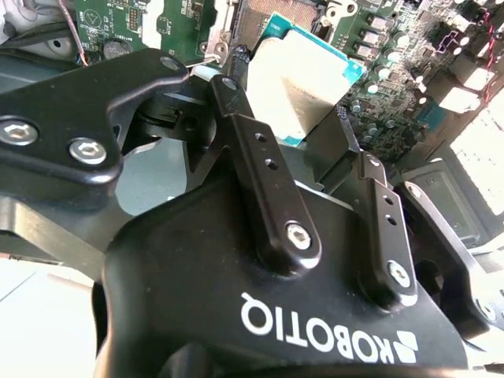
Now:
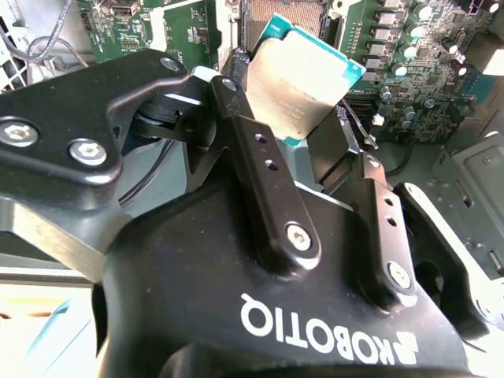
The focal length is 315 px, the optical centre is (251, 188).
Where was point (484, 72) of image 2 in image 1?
[440, 104]
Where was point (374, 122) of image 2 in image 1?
hidden
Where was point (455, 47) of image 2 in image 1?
[421, 78]
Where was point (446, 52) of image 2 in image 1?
[413, 80]
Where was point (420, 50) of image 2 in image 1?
[391, 73]
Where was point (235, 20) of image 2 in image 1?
[233, 3]
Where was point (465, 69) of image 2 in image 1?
[424, 99]
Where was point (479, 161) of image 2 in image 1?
[424, 181]
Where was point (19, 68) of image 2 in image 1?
out of view
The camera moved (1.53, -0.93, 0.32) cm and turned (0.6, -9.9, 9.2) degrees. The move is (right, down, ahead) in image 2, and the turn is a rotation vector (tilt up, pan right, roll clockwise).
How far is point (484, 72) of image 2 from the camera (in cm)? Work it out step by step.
Same point in image 1: (440, 104)
Lens distortion: small
Without the rotation = (440, 104) rotated by (-0.6, 9.9, -9.2) degrees = (504, 60)
Shift in x = 504 - 484 = 20 px
Pixels from centre = 504 - 251 = 253 px
Depth = (focal length * move right - pixels from centre * move ahead) / shift = (315 * 1.53 - 253 * 0.32) / 20 = (481.95 - 80.96) / 20 = 400.99 / 20 = 20.0 cm
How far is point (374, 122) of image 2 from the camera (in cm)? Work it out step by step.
Same point in image 1: hidden, so can't triangulate
Depth ~ 25.2 cm
